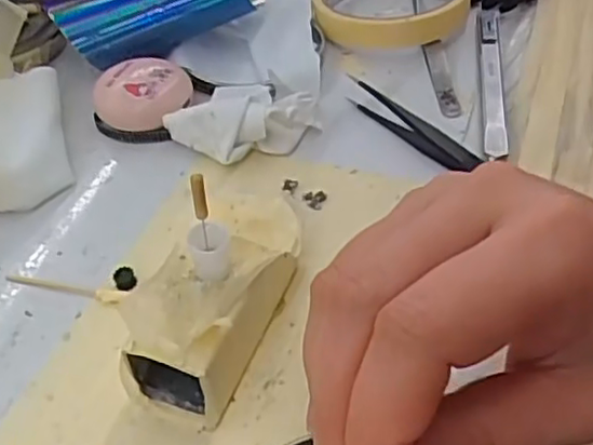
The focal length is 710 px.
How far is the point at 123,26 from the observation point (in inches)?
14.64

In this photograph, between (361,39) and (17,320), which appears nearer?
(17,320)

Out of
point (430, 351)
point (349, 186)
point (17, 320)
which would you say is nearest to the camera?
point (430, 351)

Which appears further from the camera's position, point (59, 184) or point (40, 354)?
point (59, 184)

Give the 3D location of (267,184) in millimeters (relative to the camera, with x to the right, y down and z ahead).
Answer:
(-13, -17, 323)

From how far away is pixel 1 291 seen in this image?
0.937 ft

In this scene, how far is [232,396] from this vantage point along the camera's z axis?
247mm

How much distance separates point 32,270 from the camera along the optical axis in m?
0.293

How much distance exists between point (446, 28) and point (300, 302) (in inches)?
7.62

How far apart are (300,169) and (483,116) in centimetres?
9.2

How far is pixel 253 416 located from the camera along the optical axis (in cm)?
24.1

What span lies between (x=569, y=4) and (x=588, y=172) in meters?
0.145

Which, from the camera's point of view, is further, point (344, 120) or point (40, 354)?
point (344, 120)

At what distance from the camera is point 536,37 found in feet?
1.279

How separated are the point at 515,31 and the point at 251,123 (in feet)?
0.564

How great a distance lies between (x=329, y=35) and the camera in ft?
1.319

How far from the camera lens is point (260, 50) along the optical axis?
392mm

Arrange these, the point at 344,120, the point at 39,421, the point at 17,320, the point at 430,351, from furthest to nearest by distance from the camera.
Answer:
1. the point at 344,120
2. the point at 17,320
3. the point at 39,421
4. the point at 430,351

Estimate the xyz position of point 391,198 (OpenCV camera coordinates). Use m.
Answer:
(0.042, -0.011, 0.316)

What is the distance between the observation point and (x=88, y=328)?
0.886 ft

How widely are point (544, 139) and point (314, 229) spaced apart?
0.379 ft

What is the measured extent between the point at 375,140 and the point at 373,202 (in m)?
0.044

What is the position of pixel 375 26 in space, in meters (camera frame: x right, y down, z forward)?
(0.042, -0.104, 0.381)
